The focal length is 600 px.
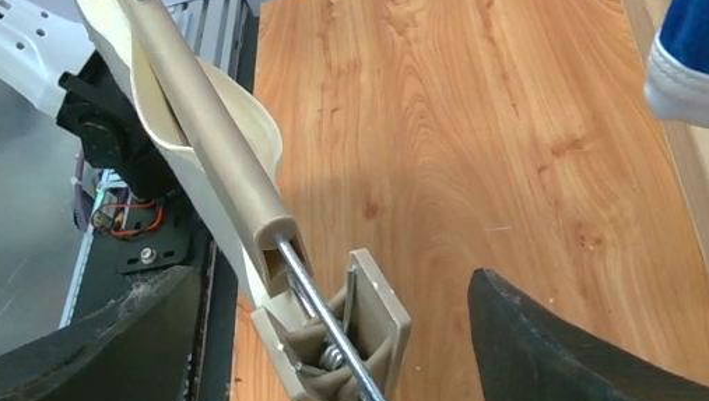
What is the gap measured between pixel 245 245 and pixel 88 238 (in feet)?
1.590

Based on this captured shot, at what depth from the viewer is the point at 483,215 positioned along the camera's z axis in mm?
468

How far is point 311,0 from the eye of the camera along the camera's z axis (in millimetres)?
709

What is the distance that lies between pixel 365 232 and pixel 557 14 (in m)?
0.294

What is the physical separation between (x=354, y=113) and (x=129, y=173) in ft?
0.691

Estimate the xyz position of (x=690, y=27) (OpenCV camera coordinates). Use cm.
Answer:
(6.5, -3.4, 11.6)

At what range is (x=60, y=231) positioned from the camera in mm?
584

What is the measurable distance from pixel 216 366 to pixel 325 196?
167 millimetres

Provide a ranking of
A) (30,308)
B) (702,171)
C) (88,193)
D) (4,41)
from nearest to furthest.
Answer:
(702,171) → (4,41) → (30,308) → (88,193)

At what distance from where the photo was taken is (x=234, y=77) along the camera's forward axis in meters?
0.683

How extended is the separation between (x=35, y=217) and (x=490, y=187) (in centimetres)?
45.1

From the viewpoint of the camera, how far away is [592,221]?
440 mm

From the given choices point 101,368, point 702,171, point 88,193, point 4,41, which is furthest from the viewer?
point 88,193

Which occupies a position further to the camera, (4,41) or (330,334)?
(4,41)

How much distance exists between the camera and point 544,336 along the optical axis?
0.098 m

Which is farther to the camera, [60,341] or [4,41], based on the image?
[4,41]

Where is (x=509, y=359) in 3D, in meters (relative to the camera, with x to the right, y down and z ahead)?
(0.029, 0.030, 0.111)

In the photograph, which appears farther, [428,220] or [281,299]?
[428,220]

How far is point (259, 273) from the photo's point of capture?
0.453 feet

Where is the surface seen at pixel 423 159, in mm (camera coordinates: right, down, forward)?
(59, -35, 518)

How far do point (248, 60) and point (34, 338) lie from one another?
36.7 cm

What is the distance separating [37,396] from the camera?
0.076 meters

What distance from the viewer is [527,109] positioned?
520 mm
